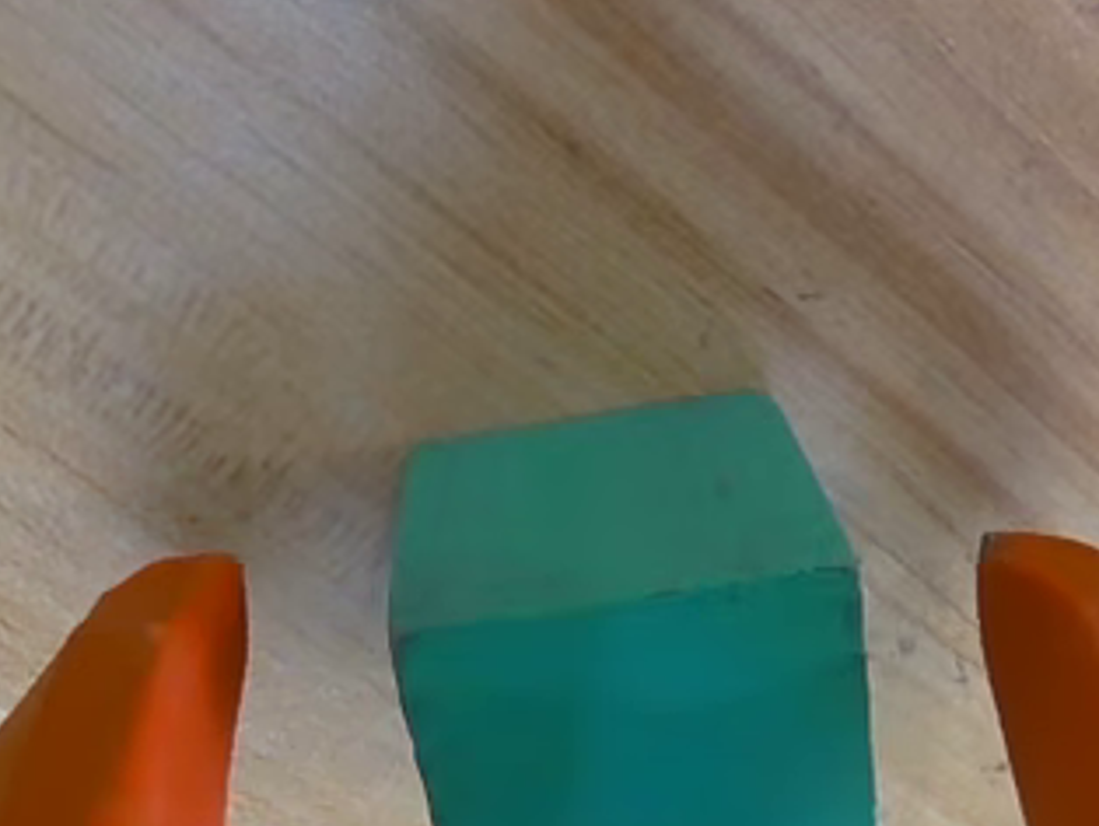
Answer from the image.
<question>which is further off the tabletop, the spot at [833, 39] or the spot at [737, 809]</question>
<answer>the spot at [737, 809]</answer>
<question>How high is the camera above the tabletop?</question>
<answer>0.141 m</answer>
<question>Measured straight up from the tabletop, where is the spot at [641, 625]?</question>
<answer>0.040 m</answer>
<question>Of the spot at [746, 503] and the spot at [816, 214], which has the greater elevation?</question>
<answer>the spot at [746, 503]</answer>
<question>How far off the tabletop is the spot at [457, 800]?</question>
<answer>0.041 m</answer>
